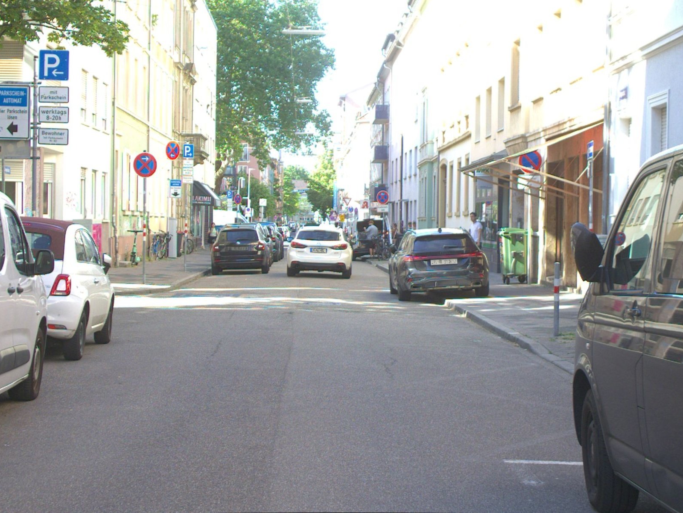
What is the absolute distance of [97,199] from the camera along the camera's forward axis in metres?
40.6

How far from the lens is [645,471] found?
269 inches

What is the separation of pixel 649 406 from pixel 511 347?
12.3m

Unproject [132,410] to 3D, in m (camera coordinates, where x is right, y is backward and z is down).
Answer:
(-1.69, -11.82, 1.24)

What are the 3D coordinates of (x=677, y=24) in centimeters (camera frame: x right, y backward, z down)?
(530, -2313, -363)

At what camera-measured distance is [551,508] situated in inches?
319

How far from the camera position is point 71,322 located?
50.1 feet

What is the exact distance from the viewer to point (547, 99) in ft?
118

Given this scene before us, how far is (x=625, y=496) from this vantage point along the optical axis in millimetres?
7582

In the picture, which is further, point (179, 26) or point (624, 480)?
point (179, 26)

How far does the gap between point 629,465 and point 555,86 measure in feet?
97.9

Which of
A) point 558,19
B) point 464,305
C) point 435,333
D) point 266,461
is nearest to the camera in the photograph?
point 266,461

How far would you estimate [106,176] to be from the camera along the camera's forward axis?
42450 millimetres

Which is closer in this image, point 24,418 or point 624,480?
point 624,480

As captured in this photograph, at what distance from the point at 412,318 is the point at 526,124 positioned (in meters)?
16.0

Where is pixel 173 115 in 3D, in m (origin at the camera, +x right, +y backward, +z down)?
(-6.82, -59.15, -5.66)

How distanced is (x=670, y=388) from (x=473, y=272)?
23.2 metres

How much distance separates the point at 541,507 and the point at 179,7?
54972mm

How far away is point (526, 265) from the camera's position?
35043 millimetres

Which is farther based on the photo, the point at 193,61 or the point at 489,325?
the point at 193,61

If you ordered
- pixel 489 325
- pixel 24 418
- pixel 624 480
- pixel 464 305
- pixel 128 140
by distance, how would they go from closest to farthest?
1. pixel 624 480
2. pixel 24 418
3. pixel 489 325
4. pixel 464 305
5. pixel 128 140

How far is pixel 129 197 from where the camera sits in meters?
46.8

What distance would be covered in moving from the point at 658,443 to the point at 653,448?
110 mm
